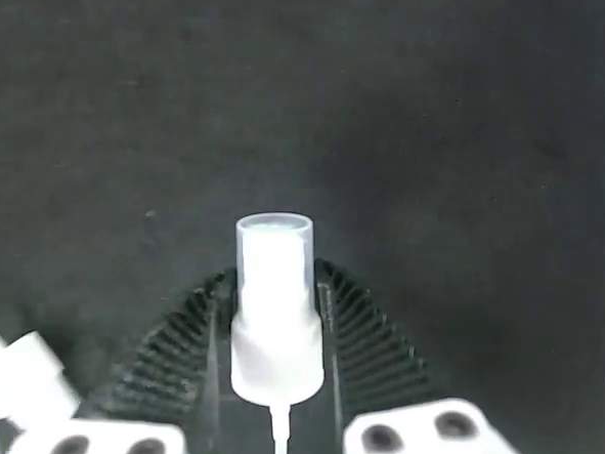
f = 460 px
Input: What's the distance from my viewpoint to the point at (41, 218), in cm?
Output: Roughly 16.3 cm.
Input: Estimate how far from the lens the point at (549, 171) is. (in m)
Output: Looks like 0.175 m.
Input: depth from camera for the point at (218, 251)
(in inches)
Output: It's about 6.7 in away.
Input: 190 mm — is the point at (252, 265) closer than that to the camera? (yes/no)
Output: Yes.
